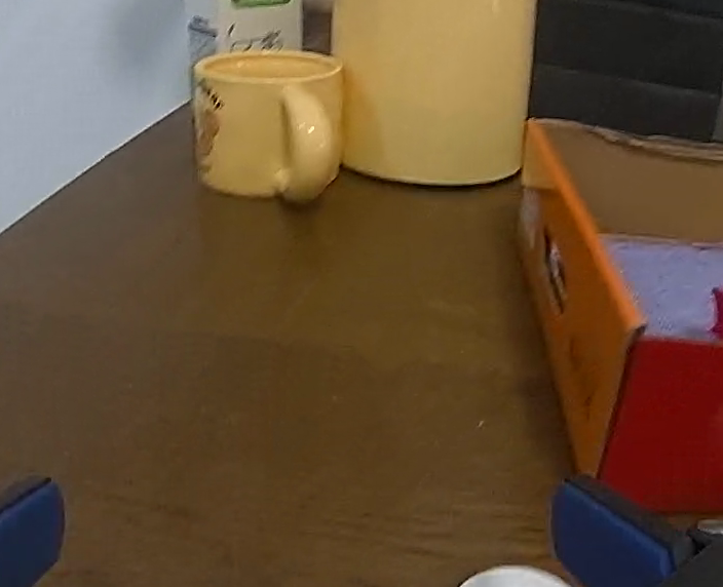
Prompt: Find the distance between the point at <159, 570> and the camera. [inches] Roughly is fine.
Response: 9 in

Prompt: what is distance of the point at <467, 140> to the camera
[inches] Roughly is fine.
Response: 20 in

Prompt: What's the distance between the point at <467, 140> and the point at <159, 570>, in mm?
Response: 361 mm

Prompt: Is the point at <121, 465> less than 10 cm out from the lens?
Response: No

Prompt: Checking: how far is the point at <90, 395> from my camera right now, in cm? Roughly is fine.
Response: 29 cm

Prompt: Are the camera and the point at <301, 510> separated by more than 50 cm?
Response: No

